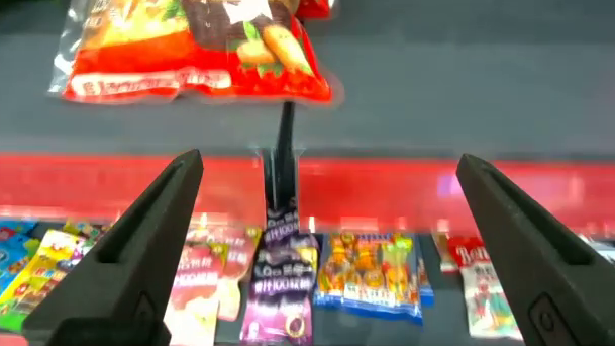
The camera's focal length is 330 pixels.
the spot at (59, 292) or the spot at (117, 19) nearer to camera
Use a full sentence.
Of the spot at (117, 19) and the spot at (59, 292), the one nearer the lens is the spot at (59, 292).
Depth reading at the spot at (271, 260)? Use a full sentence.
The distance from the camera to the spot at (271, 260) comes out to 0.560 m.
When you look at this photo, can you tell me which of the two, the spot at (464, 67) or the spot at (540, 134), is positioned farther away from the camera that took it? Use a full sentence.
Out of the spot at (464, 67) and the spot at (540, 134), the one further from the camera is the spot at (464, 67).
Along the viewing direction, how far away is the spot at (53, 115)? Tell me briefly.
The depth at the spot at (53, 115) is 0.201 m.
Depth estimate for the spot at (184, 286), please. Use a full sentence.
The spot at (184, 286) appears at a camera distance of 0.516 m.
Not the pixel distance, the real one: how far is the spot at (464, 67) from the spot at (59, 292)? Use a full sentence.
Going straight from the spot at (464, 67) to the spot at (59, 292) covers 0.248 m.
